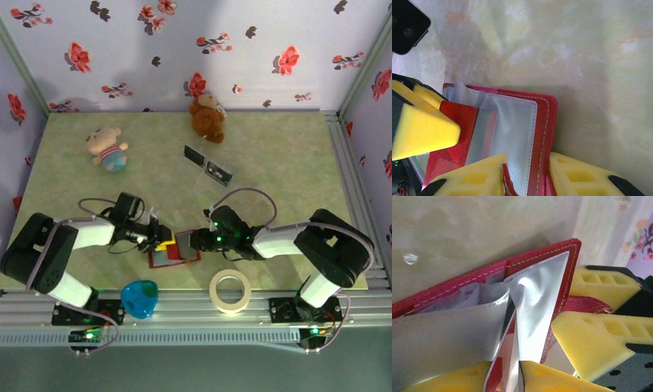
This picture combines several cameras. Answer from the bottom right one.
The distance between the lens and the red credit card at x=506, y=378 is 10.6 cm.
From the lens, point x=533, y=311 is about 12.5 cm away.
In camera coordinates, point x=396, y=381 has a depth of 6.2 cm.
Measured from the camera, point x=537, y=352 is 15.7 cm away.
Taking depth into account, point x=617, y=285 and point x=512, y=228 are 9.8 cm apart.
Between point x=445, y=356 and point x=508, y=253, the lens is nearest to point x=445, y=356.
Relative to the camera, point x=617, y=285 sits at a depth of 15.7 cm.
